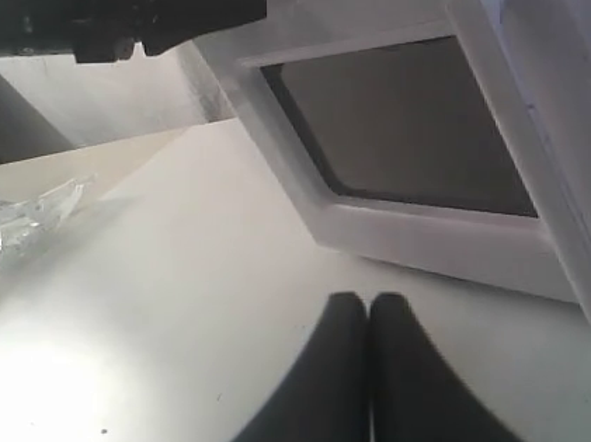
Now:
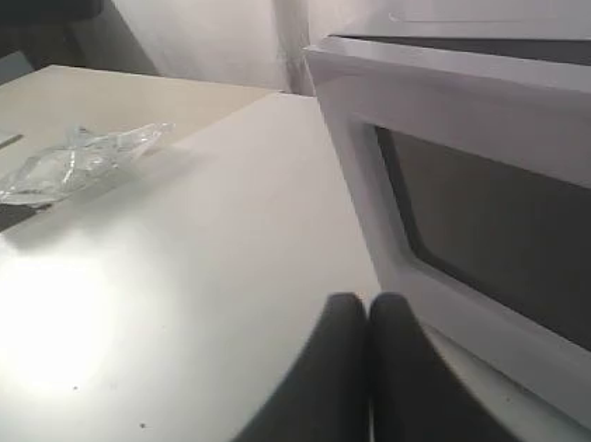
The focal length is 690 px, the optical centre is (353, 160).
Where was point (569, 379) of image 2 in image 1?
[488, 248]
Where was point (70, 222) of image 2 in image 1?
[5, 294]
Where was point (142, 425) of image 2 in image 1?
[102, 428]
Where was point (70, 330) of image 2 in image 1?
[19, 377]
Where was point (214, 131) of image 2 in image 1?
[137, 176]
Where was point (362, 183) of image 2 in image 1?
[265, 137]
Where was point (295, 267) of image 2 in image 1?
[232, 256]
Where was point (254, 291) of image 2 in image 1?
[196, 287]
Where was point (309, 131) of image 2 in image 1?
[229, 148]
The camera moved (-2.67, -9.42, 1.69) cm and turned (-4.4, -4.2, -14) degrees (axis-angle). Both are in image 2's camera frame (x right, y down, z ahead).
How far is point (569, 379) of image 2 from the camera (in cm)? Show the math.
Match in image 1: (488, 248)
Lens distortion: small
Corrected for the turn = (488, 248) rotated by (4.4, 4.2, 14) degrees = (520, 232)
Parallax in y = 232 - 379 = -147 px
Pixels from centre = 232 - 160 = 72 px
Depth = (focal length * move down - pixels from centre * move ahead) / parallax = (690 * (-9.42) - 72 * 1.69) / (-147) = (-6499.8 - 121.68) / (-147) = -6621.48 / (-147) = 45.0 cm
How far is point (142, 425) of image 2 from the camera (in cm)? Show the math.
Match in image 1: (102, 428)
Lens distortion: small
Corrected for the turn = (102, 428) rotated by (4.4, 4.2, 14) degrees = (115, 304)
Parallax in y = 304 - 425 = -121 px
Pixels from centre = 304 - 160 = 144 px
Depth = (focal length * move down - pixels from centre * move ahead) / parallax = (690 * (-9.42) - 144 * 1.69) / (-121) = (-6499.8 - 243.36) / (-121) = -6743.16 / (-121) = 55.7 cm
